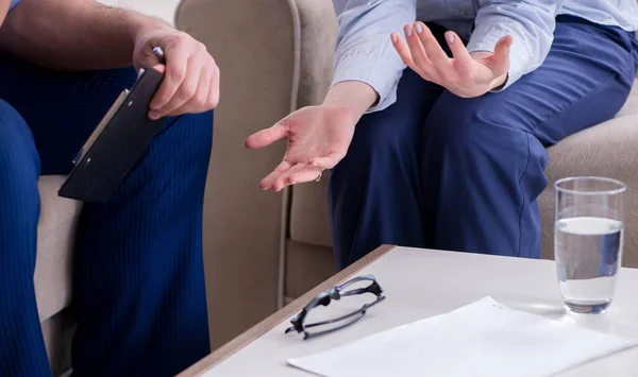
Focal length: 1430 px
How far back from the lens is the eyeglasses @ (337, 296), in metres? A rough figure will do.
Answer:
Roughly 1.60m from the viewpoint.
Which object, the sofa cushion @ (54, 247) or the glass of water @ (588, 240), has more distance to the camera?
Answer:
The sofa cushion, by depth.
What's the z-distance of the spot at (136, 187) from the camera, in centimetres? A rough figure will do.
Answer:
The camera is 192cm from the spot at (136, 187).
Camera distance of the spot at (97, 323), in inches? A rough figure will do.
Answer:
About 75in from the camera.
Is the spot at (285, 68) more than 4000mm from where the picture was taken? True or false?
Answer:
false
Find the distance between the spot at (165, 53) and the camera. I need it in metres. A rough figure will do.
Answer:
Maybe 1.85m.
